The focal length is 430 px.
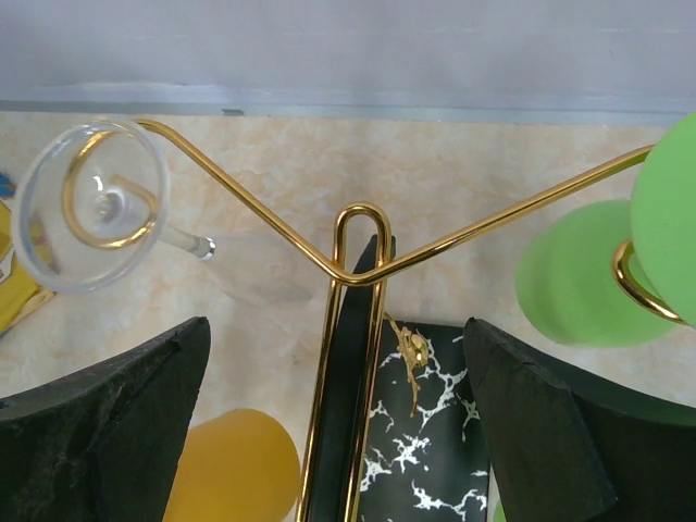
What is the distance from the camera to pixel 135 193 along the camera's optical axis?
0.544 feet

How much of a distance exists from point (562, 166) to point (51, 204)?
397mm

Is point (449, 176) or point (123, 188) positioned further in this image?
point (449, 176)

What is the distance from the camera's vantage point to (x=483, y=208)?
1.332 feet

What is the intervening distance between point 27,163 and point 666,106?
2.435ft

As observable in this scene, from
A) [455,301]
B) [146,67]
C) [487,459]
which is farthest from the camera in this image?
[146,67]

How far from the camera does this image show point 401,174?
0.433 metres

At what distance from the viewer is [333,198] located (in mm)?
447

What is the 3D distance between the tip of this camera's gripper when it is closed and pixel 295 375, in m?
0.298

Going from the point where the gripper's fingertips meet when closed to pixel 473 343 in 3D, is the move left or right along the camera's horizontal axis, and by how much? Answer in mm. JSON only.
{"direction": "right", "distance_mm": 44}

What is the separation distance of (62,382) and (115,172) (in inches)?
4.10

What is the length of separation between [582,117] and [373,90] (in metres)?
0.206

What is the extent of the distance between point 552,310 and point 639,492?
0.573ft

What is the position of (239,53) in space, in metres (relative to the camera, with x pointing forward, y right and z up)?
(0.429, -0.110, 0.214)

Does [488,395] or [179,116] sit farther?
[179,116]

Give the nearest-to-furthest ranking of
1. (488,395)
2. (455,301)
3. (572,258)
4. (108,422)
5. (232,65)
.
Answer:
(108,422)
(488,395)
(572,258)
(455,301)
(232,65)

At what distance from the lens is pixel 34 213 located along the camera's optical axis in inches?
6.33

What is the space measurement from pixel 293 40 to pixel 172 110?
210 millimetres

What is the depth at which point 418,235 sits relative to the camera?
0.418 meters

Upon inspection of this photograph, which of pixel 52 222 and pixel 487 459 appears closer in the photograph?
pixel 52 222

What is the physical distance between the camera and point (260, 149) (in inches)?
18.85

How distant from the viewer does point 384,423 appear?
0.381m

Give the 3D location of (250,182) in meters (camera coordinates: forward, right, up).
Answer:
(0.476, -0.108, 0.092)

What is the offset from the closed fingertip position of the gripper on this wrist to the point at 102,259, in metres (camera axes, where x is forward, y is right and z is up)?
(0.012, -0.090, 0.022)

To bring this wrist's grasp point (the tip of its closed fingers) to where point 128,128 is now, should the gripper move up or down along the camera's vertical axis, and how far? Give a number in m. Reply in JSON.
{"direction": "up", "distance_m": 0.072}

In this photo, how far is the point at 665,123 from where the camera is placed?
14.93 inches

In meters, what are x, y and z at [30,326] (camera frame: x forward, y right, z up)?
(0.523, -0.394, -0.077)
